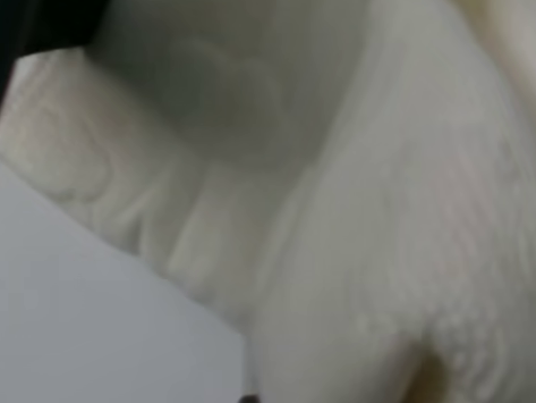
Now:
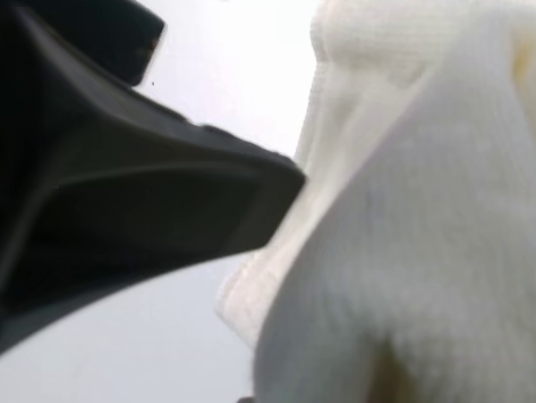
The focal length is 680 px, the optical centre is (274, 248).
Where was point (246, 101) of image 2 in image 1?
out of view
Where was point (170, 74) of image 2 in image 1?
out of view
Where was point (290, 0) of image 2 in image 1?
out of view
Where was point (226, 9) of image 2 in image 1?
out of view
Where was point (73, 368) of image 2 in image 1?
out of view
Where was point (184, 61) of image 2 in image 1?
out of view
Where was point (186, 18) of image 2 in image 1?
out of view
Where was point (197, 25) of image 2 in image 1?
out of view
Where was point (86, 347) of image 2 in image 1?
out of view
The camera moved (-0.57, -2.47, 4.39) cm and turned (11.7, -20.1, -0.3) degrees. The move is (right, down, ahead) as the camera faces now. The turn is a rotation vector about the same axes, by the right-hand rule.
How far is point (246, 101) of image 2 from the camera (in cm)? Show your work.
Match in image 1: out of view, so can't triangulate
Depth by eye ≈ 23.3 cm
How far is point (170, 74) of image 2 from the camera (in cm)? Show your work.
Match in image 1: out of view, so can't triangulate
Depth by eye ≈ 26.8 cm
